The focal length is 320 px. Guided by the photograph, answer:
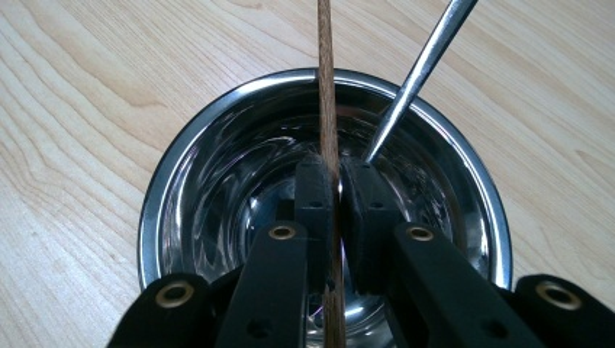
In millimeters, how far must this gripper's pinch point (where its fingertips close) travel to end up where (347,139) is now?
54

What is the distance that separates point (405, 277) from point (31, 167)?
197mm

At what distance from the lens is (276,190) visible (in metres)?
0.165

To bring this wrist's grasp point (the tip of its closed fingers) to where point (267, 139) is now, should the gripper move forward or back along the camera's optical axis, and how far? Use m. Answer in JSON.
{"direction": "forward", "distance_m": 0.040}

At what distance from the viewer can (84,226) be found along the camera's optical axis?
0.158m

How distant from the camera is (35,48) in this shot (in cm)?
19.2

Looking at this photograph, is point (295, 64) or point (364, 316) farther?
point (295, 64)

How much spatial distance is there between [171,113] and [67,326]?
11.7cm

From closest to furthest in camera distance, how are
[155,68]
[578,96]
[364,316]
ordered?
[364,316], [155,68], [578,96]

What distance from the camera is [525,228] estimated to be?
0.178m

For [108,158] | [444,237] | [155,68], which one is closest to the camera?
[444,237]

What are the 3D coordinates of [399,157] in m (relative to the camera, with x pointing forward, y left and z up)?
(0.152, -0.045, 0.009)

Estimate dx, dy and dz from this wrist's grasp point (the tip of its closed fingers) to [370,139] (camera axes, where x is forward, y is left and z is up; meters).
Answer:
(0.038, -0.022, 0.025)

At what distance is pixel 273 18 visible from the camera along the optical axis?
0.709ft

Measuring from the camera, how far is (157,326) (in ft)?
0.170

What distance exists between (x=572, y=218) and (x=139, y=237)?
0.226m

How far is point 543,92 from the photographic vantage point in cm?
21.4

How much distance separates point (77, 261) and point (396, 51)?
0.225 m

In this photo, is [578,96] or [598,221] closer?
[598,221]

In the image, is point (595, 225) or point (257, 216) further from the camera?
point (595, 225)

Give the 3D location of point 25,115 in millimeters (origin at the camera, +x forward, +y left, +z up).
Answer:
(176, 158, 34)

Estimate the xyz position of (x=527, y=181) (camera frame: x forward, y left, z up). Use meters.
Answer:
(0.189, -0.133, -0.004)

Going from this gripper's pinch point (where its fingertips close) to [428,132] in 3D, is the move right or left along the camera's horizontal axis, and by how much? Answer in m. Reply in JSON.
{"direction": "right", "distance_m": 0.045}

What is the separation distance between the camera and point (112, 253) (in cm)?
15.5

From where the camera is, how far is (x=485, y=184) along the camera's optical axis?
0.128 m

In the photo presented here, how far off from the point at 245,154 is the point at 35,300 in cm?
11.9
